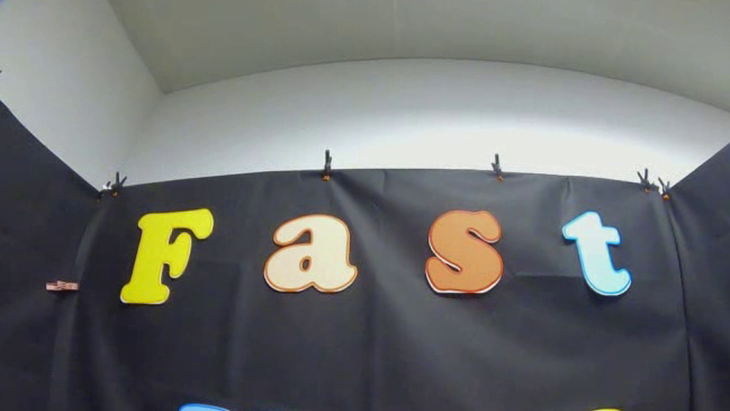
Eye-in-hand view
Question: How far off is the surface at (277, 79) from whoever took this picture? Answer in feet.
Answer: 7.6 feet

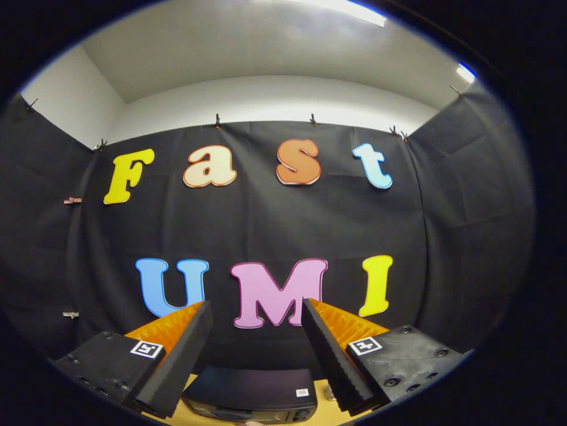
Question: How far off is the surface at (172, 145) from whoever took this picture? Answer in feet.
Answer: 2.6 feet

